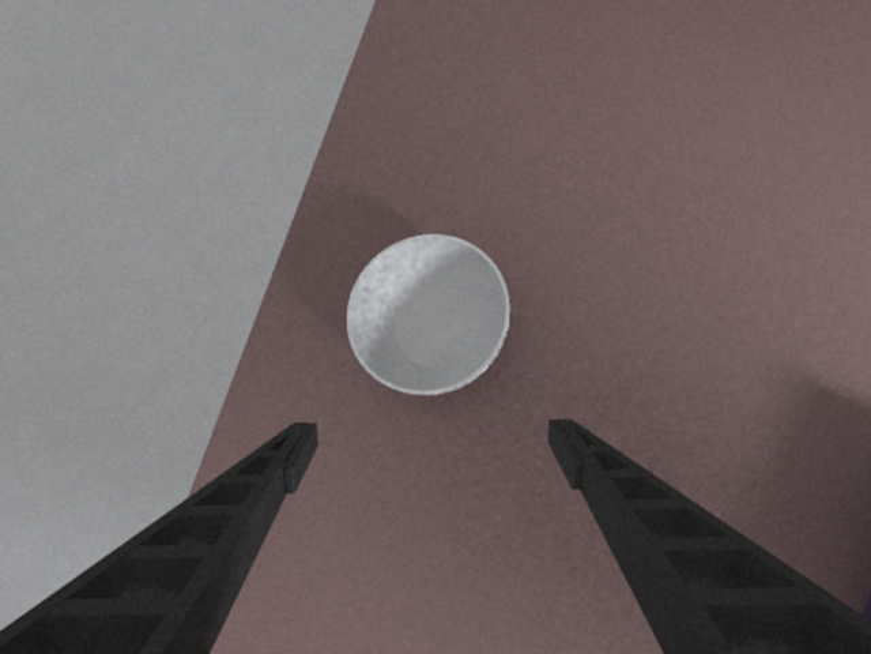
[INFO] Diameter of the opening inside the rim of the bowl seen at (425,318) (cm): 7.7
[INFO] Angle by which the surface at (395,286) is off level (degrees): 43
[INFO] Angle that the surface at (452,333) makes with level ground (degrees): 0
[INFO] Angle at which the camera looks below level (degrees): 71
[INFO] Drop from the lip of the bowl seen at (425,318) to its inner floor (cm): 2.6
